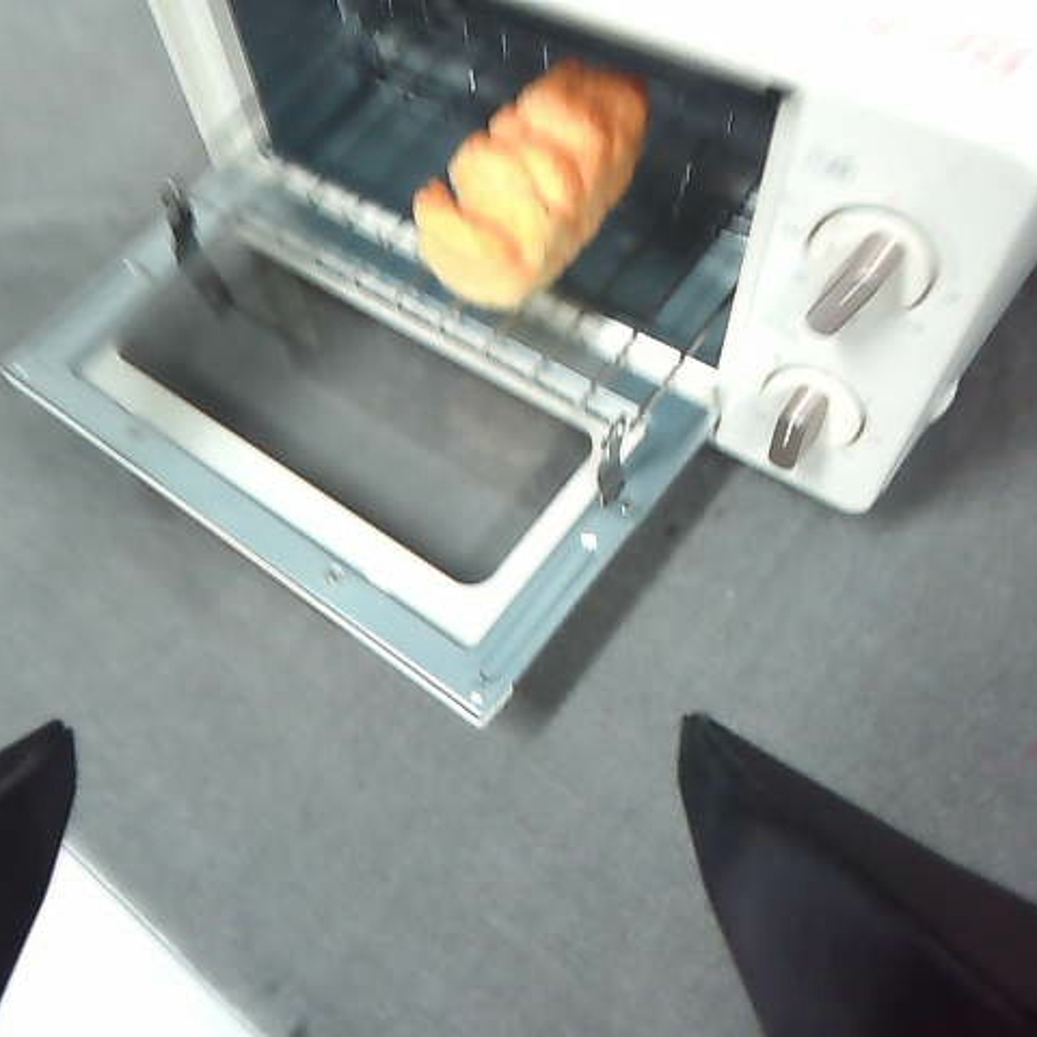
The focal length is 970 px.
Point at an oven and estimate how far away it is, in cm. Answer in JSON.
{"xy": [437, 463], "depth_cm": 45.8}
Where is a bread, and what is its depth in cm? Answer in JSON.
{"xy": [539, 182], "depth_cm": 37.0}
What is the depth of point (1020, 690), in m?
0.367
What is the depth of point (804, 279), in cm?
30.6
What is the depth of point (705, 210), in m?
0.468
